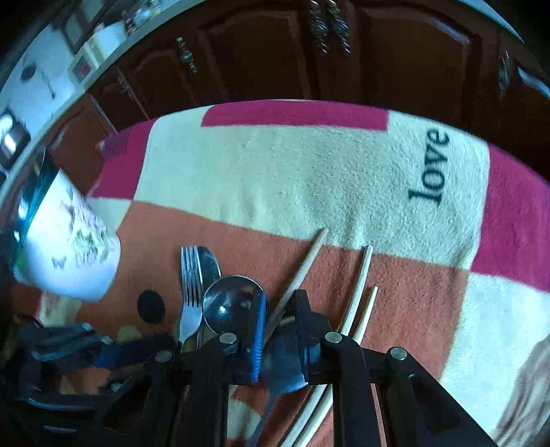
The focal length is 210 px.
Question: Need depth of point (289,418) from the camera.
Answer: about 9.1 cm

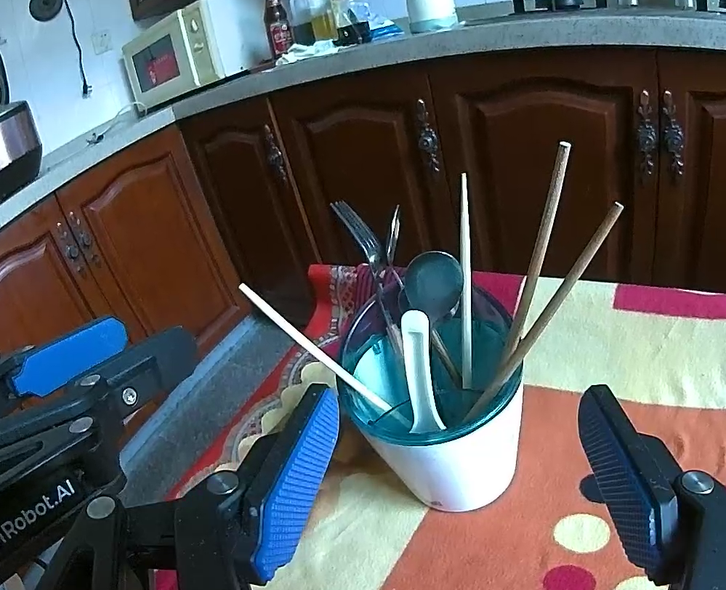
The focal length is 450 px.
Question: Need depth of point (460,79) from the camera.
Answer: about 69.9 cm

